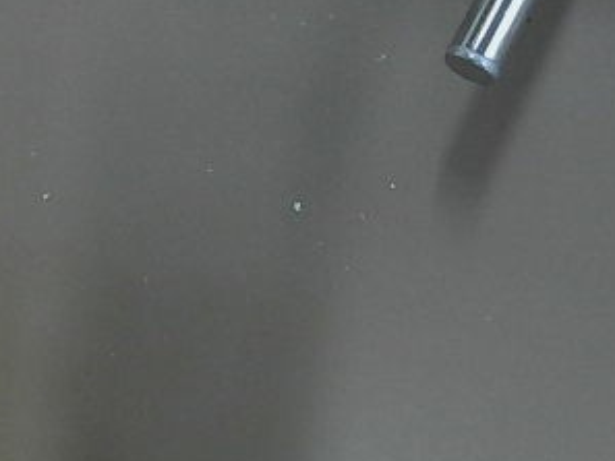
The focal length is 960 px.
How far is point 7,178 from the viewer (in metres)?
0.385

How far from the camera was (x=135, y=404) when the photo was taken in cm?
37.4

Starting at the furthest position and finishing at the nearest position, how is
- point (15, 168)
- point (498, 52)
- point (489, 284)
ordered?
point (15, 168) → point (489, 284) → point (498, 52)

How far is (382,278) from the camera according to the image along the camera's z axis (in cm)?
36.5

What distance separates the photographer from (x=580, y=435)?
35.3cm

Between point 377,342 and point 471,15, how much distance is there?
128mm

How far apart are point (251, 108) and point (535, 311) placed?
13.4 centimetres

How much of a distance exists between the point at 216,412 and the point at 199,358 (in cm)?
2.1

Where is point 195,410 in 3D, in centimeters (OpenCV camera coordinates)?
(-4.2, 6.9, 37.1)

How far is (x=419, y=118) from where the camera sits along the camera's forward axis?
1.204ft

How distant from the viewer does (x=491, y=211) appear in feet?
1.187

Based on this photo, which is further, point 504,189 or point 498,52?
point 504,189

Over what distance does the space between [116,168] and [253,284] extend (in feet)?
0.231

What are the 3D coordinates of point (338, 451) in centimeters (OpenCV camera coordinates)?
(1.2, 8.4, 36.4)

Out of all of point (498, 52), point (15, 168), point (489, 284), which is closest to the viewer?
point (498, 52)

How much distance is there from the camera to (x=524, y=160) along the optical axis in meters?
0.361

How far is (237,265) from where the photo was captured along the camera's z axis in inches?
14.65

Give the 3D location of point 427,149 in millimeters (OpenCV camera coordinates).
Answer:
(46, -31, 366)

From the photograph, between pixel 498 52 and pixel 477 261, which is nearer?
pixel 498 52

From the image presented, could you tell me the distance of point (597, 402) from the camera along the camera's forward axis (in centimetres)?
35.3

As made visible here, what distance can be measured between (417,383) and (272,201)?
0.293ft

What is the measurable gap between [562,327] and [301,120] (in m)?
0.128

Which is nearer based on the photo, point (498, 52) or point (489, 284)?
point (498, 52)
